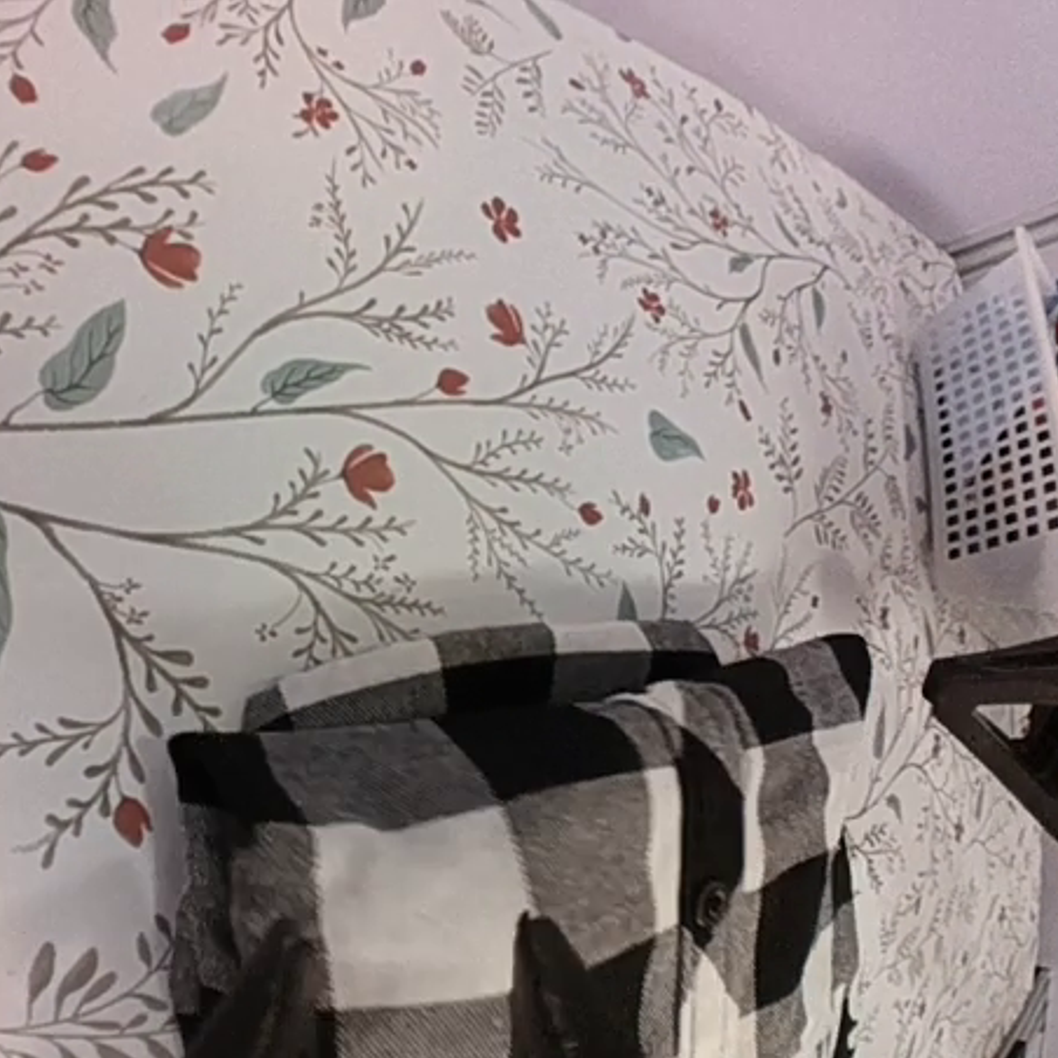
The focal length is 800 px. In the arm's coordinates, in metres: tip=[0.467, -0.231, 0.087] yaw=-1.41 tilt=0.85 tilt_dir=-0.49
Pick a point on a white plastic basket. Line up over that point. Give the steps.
White plastic basket: at (1005, 497)
Going straight down, the gripper lands at: (296, 897)
Gap right in the image ≈ 0.410 m
Gap up in the image ≈ 0.128 m
Image right, in the arm's axes = (cos(yaw), sin(yaw)) = (cos(-1.41), sin(-1.41)) = (0.160, -0.987)
Image up, in the arm's axes = (-sin(yaw), cos(yaw)) = (0.987, 0.160)
Move = gap right * image right + gap up * image up = 0.410 * (0.160, -0.987) + 0.128 * (0.987, 0.160) = (0.192, -0.384) m
Target = tip + move = (0.467, -0.231) + (0.192, -0.384) = (0.659, -0.615) m
Distance to move = sqrt(0.192^2 + (-0.384)^2) = 0.429 m
Lined up before moving (within 0.02 m)? 0.429 >= 0.02, so no
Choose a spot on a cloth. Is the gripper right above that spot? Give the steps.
Cloth: at (665, 820)
Going straight down, the gripper lands at: (296, 897)
Gap right in the image ≈ 0.088 m
Gap up in the image ≈ 0.004 m
Image right, in the arm's axes = (cos(yaw), sin(yaw)) = (cos(-1.41), sin(-1.41)) = (0.160, -0.987)
Image up, in the arm's axes = (-sin(yaw), cos(yaw)) = (0.987, 0.160)
Move = gap right * image right + gap up * image up = 0.088 * (0.160, -0.987) + 0.004 * (0.987, 0.160) = (0.018, -0.086) m
Target = tip + move = (0.467, -0.231) + (0.018, -0.086) = (0.485, -0.317) m
Distance to move = sqrt(0.018^2 + (-0.086)^2) = 0.088 m
Lined up (within 0.02 m)? 0.088 >= 0.02, so no
